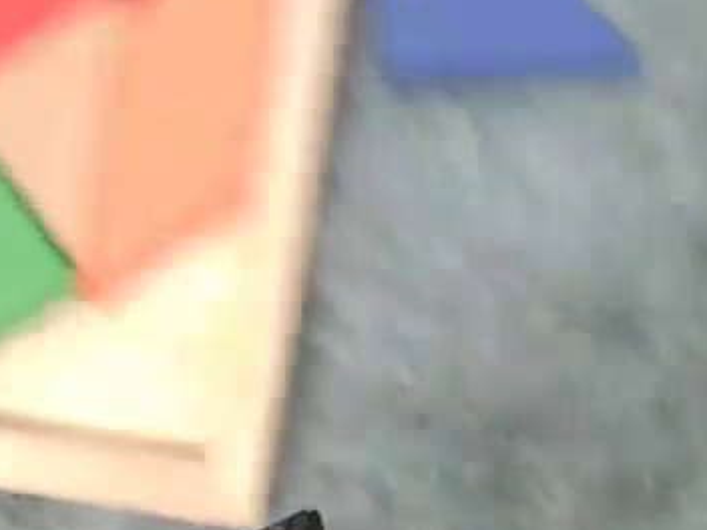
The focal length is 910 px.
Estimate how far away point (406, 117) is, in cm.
17.9
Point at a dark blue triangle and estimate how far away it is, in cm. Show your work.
Location: (477, 7)
Endpoints: (366, 0), (589, 0)
Size in the image = 589 − 366 = 223 px
True size ≈ 4.3 cm
Distance from the camera = focal length × true size ÷ size in the image = 910 × 4.3 ÷ 223 = 17.5 cm
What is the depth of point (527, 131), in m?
0.181
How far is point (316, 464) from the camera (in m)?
0.180
